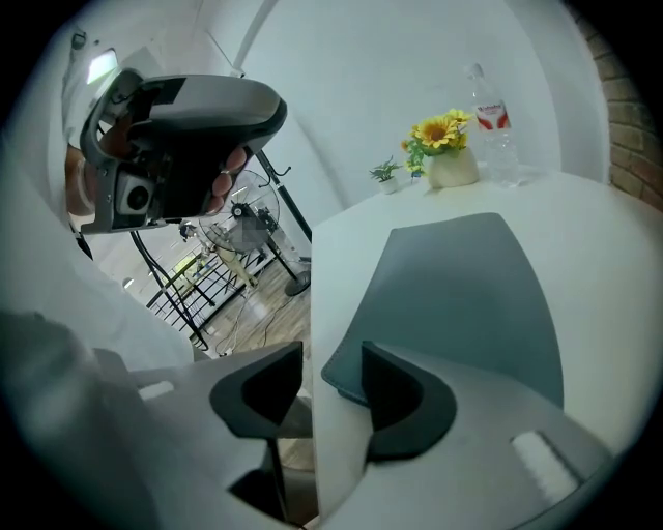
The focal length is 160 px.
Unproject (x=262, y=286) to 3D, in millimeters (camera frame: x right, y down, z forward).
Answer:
(-1125, 366, 2476)

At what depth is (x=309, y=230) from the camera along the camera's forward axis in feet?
3.299

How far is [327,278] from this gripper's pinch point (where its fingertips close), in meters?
0.141

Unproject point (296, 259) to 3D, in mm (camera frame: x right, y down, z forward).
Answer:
(-556, -84, 2573)

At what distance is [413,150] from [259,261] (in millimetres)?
3249

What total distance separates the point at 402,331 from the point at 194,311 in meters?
3.565

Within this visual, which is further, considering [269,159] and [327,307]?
[269,159]

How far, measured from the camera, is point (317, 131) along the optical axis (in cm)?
82.0

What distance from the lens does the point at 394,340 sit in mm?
112

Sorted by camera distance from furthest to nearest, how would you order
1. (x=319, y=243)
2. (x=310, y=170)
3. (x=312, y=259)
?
(x=310, y=170), (x=319, y=243), (x=312, y=259)

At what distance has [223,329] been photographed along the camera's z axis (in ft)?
6.668

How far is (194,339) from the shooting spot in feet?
7.323

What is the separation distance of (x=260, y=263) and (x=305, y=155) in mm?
2481

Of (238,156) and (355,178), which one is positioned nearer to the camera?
(238,156)

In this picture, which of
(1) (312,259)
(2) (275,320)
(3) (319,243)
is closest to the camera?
(1) (312,259)

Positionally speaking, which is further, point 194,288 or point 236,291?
point 236,291

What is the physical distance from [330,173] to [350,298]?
3.483ft

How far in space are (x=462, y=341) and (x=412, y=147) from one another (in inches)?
14.40

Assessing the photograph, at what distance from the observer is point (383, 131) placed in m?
0.612

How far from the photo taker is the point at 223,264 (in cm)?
269.3

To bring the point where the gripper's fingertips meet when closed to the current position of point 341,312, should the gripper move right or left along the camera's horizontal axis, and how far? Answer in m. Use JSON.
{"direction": "right", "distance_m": 0.020}

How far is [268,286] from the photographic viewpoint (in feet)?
7.705

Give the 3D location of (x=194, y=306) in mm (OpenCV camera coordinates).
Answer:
(-2573, 808, 2360)

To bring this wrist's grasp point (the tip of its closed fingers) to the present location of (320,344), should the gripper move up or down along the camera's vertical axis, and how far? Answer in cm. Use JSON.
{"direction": "down", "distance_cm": 3.1}

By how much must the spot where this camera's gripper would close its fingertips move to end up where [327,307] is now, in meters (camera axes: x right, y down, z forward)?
(0.004, 0.002, 0.086)

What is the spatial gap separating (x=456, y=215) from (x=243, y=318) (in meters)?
2.414

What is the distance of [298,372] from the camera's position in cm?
8.7
